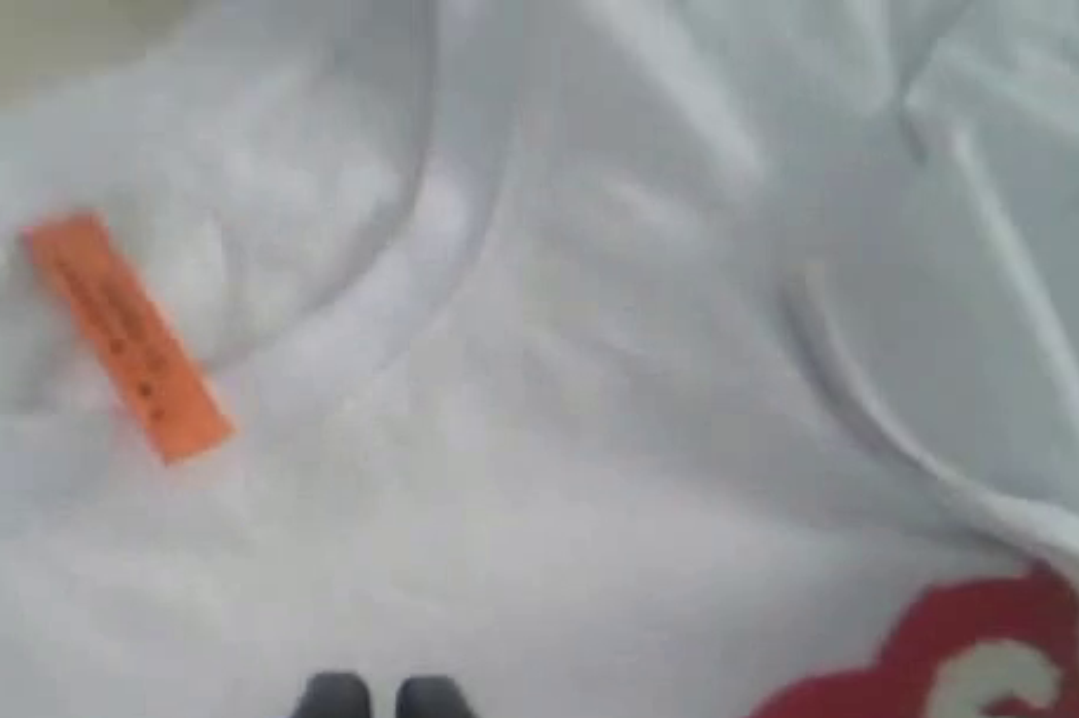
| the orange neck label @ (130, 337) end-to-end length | 5.1 cm |
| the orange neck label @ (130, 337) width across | 1.4 cm |
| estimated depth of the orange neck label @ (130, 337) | 19.7 cm |
